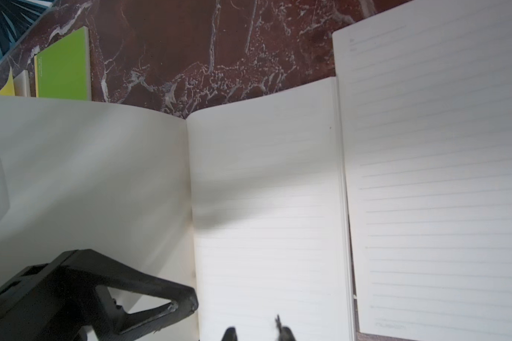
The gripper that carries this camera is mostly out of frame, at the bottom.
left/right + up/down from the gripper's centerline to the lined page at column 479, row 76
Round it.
5 inches right; 3 inches up
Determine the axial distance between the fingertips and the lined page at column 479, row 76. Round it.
4 inches
